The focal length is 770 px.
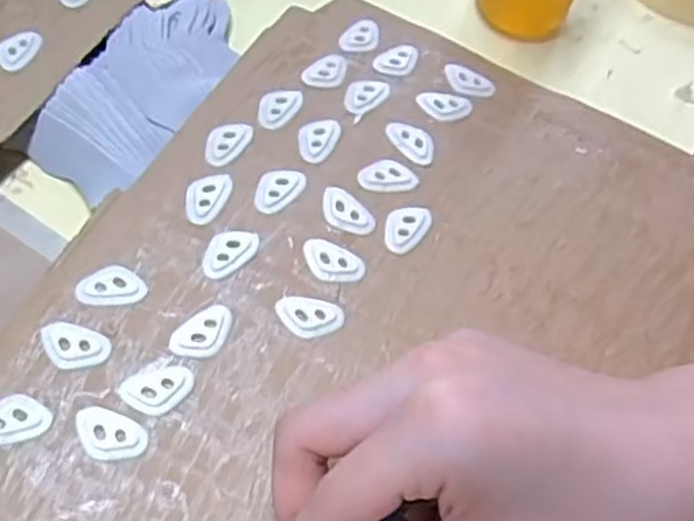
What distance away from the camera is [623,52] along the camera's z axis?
43.9 centimetres

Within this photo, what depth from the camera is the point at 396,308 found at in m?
0.303

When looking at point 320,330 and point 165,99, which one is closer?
point 320,330

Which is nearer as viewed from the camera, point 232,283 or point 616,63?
point 232,283

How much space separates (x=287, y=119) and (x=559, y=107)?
0.133 m

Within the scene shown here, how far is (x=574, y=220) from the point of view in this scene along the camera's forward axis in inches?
13.42

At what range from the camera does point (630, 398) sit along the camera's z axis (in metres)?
0.235

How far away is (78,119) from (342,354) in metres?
0.164

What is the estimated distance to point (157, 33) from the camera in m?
0.377

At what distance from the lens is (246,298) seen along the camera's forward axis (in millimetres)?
293

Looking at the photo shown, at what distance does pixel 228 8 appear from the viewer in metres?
0.403

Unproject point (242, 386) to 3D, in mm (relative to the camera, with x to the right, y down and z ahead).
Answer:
(-38, 45, 276)

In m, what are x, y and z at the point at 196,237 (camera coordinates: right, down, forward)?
(-0.060, -0.009, 0.303)

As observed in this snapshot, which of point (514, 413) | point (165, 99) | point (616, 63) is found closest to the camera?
point (514, 413)

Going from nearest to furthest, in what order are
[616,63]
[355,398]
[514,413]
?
1. [514,413]
2. [355,398]
3. [616,63]

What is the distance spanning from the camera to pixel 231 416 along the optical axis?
0.271m

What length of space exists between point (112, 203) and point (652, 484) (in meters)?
0.215

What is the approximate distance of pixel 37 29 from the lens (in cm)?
35.9

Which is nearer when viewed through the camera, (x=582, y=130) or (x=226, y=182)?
(x=226, y=182)

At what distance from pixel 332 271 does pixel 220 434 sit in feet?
0.255

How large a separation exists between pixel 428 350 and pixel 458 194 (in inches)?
4.89

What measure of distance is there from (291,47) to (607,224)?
0.540ft

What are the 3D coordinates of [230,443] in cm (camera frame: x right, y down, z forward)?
(-4.1, 6.4, 26.6)
